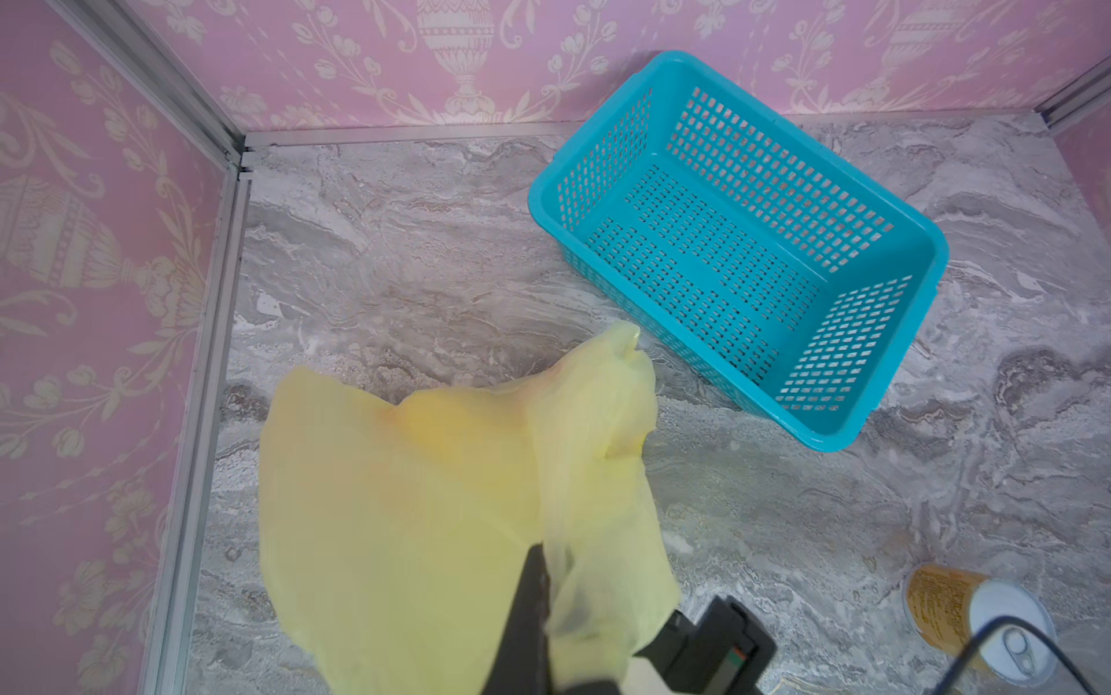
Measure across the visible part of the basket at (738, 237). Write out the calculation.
Real size ≈ 35.8 cm
Edge pixels: (576, 132), (901, 359)
Size in pixels = √((901 − 576)² + (359 − 132)²) = 396 px
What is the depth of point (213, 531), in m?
0.374
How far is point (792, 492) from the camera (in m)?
0.412
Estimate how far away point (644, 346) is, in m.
0.447
